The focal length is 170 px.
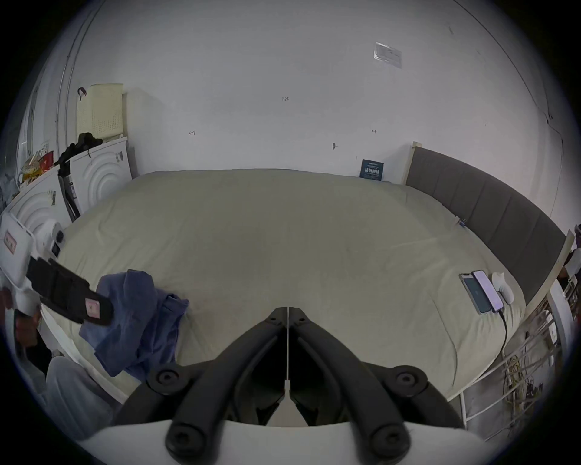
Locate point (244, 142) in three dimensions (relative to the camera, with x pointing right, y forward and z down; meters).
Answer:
(-0.302, 1.008, -0.595)

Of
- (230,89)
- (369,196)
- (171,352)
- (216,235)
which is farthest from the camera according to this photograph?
(230,89)

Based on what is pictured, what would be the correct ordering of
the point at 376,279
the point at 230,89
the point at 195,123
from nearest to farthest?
the point at 376,279 < the point at 230,89 < the point at 195,123

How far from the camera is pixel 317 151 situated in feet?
3.45

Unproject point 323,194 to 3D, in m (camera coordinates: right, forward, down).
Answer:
(0.139, 0.702, -0.162)

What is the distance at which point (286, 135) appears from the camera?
992 millimetres

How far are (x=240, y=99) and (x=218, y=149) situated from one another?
36.8 cm

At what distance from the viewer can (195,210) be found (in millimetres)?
512

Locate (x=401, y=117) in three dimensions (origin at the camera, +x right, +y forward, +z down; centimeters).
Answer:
(78.1, 86.8, -81.0)

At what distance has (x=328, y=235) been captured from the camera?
1.470ft

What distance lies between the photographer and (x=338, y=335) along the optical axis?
0.23 metres

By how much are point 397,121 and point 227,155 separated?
1.22 m

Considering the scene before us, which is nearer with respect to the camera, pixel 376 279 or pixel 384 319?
pixel 384 319

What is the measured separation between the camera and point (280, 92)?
32.74 inches

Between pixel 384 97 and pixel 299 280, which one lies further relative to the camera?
pixel 384 97

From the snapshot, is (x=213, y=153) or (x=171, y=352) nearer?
(x=171, y=352)

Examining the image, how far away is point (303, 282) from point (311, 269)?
39 mm

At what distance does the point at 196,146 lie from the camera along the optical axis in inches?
39.42

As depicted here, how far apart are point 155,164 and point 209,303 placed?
1401 mm

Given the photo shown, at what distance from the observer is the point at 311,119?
93.4cm

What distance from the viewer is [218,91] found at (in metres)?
0.80

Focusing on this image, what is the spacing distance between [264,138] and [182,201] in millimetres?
695
